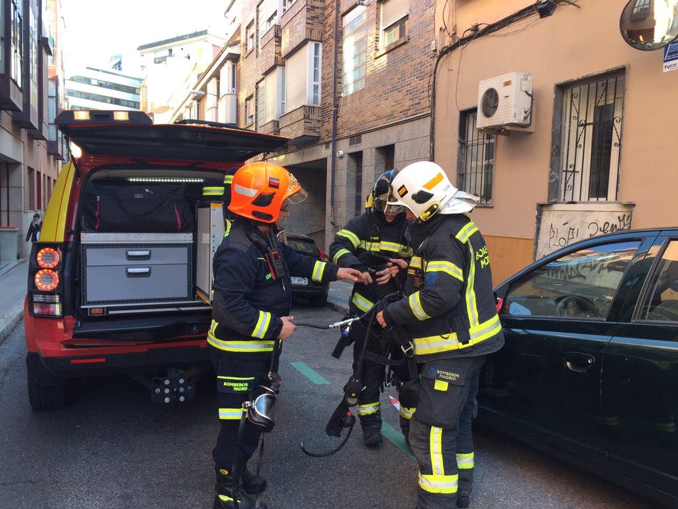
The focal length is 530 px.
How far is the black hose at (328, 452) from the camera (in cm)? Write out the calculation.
Endpoints: (300, 448), (356, 420)
Physical span: about 37.2 cm
Apparent span = sqrt((356 - 300)^2 + (448 - 420)^2) = 63 px
Distance from the camera = focal length * physical span / apparent span = 530 * 37.2 / 63 = 313.0 cm
